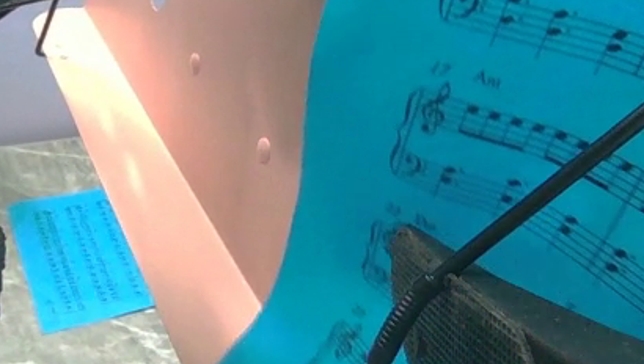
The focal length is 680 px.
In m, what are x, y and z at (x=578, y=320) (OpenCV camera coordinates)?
(0.034, 0.019, 0.099)

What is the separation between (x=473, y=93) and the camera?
0.455 feet

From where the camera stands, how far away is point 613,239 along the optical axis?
0.134 meters

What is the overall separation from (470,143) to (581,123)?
21 mm

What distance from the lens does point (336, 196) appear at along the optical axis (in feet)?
0.547

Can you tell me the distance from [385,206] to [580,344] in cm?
7.5

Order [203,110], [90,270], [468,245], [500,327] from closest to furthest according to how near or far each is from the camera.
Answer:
[500,327]
[468,245]
[203,110]
[90,270]

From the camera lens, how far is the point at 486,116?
5.50 inches

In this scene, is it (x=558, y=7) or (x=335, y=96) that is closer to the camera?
(x=558, y=7)

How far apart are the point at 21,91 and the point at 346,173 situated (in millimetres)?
872

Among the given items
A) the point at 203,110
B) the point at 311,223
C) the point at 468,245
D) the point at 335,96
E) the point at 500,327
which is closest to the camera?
the point at 500,327

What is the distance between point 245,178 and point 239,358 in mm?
74

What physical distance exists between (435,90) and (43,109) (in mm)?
907

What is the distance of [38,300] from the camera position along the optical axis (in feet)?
2.428

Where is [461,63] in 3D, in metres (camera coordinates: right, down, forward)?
(0.026, -0.023, 0.138)

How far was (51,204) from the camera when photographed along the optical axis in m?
0.852

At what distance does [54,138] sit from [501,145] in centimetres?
92.9

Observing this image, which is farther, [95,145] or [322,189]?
[95,145]

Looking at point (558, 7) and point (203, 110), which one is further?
point (203, 110)

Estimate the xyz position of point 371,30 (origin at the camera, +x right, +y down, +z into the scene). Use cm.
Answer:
(1.0, -3.1, 14.1)

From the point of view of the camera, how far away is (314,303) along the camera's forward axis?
18.6 cm

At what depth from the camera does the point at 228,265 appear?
0.841 feet

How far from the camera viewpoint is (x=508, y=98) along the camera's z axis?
0.447 ft
